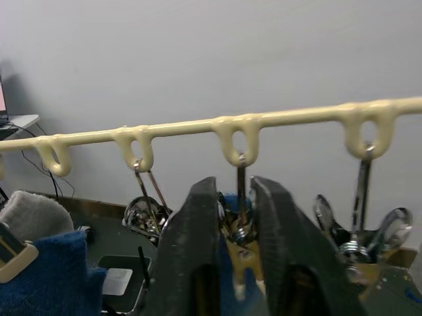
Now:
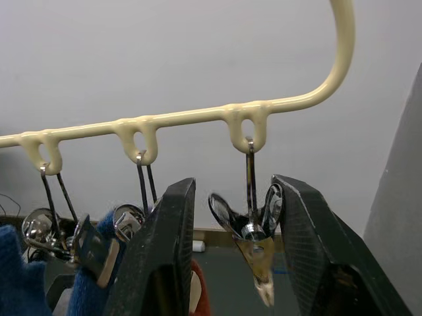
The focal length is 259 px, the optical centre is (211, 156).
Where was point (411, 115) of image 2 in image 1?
out of view
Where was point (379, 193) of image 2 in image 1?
out of view
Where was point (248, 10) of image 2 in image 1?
out of view
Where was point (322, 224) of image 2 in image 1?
on the gripper
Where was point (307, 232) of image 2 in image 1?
on the gripper
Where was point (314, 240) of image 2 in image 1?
on the gripper
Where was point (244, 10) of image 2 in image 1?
out of view
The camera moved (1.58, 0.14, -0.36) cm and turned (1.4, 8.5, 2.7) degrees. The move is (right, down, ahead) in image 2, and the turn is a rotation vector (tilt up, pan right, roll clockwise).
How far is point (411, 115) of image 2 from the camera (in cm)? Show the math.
In image 1: out of view, so can't triangulate
Estimated depth ≈ 66.4 cm
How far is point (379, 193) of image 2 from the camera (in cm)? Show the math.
In image 1: out of view, so can't triangulate
Estimated depth ≈ 80.4 cm
